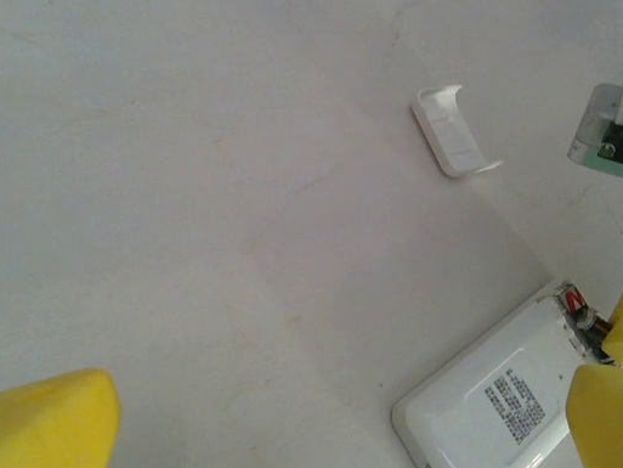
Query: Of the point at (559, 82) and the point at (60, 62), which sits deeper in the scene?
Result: the point at (559, 82)
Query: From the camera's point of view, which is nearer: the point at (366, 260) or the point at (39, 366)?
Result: the point at (39, 366)
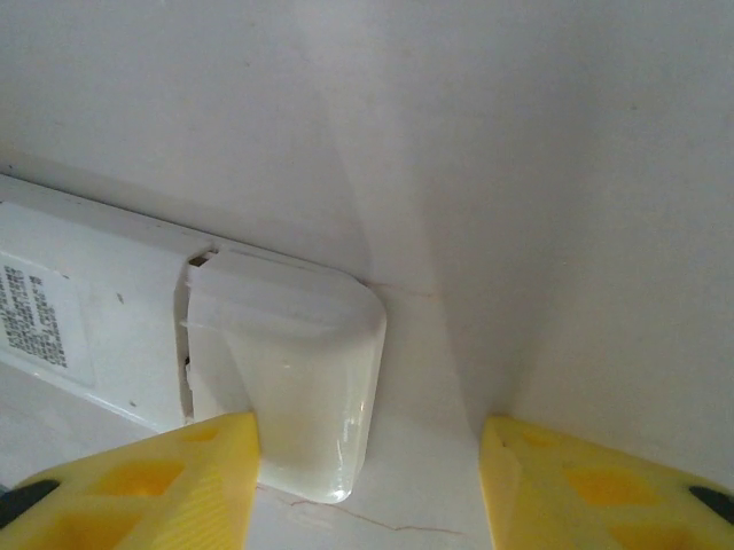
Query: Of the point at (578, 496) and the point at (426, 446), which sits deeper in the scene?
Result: the point at (426, 446)
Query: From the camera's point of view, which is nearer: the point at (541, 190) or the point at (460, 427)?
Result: the point at (541, 190)
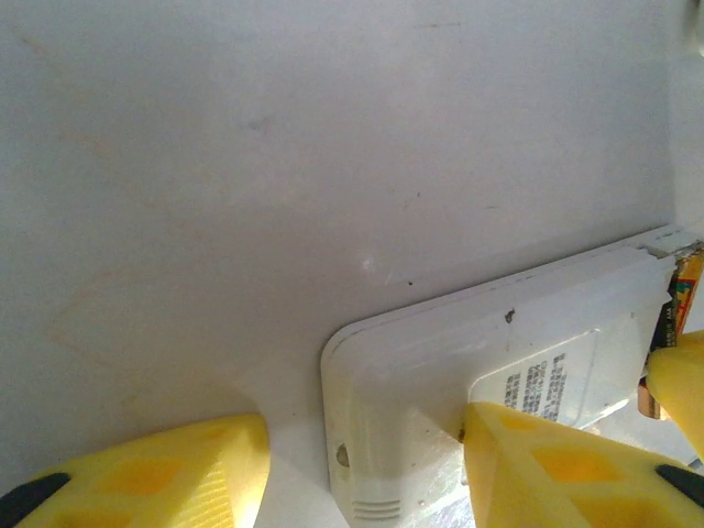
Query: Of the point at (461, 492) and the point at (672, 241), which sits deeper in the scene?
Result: the point at (672, 241)
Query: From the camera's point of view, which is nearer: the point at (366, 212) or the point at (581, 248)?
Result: the point at (366, 212)
